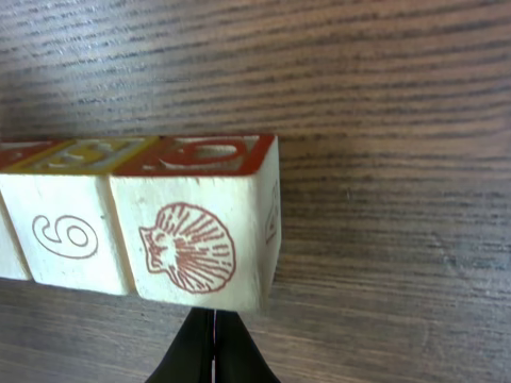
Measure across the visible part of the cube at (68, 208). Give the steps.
Physical size ≈ 3.9 cm
Endpoints: (58, 285), (79, 139)
Size in the image = √((79 - 58)² + (285 - 139)²) = 148 px
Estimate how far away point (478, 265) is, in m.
0.082
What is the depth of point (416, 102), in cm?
7.2
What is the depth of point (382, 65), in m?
0.071
